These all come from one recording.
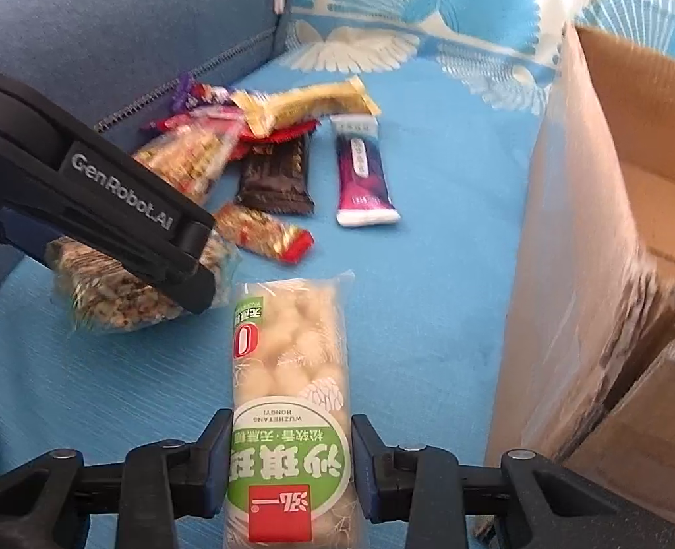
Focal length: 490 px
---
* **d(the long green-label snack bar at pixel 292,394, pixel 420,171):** 27.2 cm
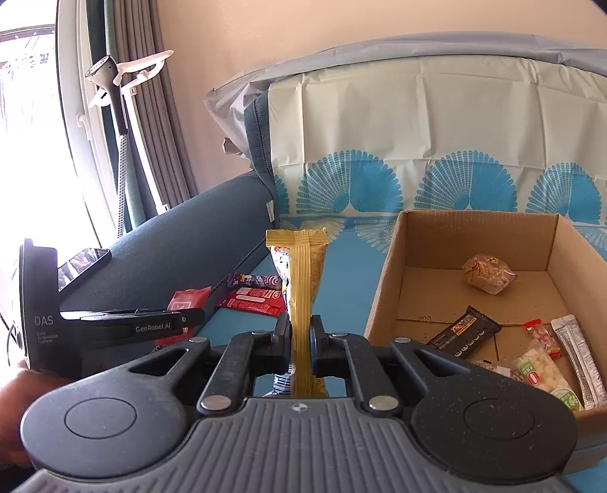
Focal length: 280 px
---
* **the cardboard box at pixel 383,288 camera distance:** 26.8 cm
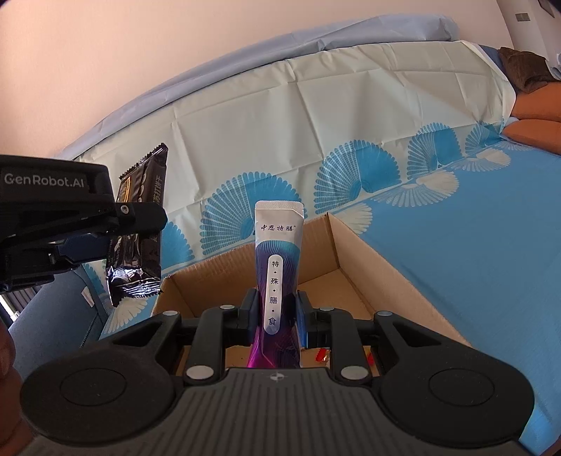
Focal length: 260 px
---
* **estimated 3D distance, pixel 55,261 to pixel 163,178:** 10.1 cm
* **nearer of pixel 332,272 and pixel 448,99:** pixel 332,272
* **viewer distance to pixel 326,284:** 40.7 cm
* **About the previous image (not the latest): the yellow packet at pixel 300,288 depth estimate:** 11.9 cm
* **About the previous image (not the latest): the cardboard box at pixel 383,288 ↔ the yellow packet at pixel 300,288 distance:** 17.1 cm
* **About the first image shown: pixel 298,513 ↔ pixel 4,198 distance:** 11.7 cm
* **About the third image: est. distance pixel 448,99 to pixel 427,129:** 17.7 cm
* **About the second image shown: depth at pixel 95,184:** 91.7 cm
